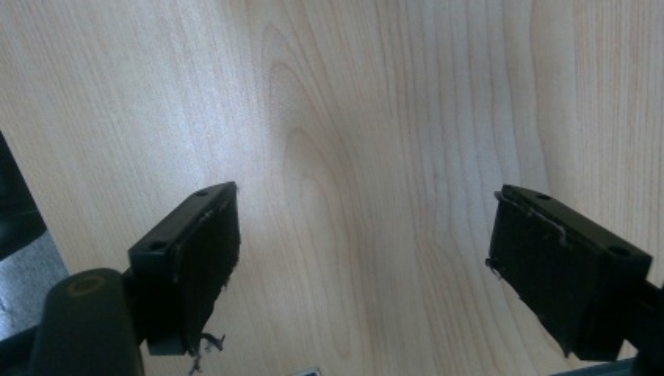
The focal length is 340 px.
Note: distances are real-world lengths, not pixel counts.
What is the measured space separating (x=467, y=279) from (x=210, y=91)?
6.19 inches

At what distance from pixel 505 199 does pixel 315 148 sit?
0.286 ft

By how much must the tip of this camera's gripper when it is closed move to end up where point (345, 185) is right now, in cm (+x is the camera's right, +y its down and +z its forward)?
(-0.2, -0.7, 5.0)

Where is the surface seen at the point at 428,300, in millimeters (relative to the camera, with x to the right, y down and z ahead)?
(52, 60, 182)

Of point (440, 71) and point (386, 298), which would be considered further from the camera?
point (386, 298)

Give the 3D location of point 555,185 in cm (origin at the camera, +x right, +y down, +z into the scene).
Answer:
(11.1, -0.1, 16.8)

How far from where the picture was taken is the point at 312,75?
0.15 metres

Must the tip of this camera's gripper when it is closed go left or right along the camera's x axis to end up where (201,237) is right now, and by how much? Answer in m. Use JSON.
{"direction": "left", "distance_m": 0.038}

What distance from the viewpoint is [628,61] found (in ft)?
0.51

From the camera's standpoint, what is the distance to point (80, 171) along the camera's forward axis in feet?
0.51

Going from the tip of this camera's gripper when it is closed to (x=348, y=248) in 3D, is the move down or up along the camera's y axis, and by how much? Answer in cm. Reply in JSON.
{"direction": "down", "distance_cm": 2.4}

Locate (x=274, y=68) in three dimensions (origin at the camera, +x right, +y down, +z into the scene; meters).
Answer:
(-0.024, -0.052, 0.147)

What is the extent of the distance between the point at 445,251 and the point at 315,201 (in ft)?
0.24

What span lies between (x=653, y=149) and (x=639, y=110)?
22 millimetres

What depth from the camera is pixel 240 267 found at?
0.17 m

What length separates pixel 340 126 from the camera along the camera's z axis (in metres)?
0.15

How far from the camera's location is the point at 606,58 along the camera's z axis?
154 millimetres

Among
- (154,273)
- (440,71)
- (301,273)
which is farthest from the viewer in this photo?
(301,273)

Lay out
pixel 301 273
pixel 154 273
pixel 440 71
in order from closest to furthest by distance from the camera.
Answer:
pixel 154 273
pixel 440 71
pixel 301 273

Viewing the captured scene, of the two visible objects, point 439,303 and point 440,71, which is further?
point 439,303

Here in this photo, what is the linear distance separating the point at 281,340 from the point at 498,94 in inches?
6.48

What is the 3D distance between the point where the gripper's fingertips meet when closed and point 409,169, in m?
0.06

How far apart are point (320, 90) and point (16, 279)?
1.01 meters

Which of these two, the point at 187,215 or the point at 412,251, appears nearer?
the point at 187,215

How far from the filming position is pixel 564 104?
0.16 m

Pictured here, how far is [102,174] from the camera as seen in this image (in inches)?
6.10

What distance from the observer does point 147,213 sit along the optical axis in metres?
0.16
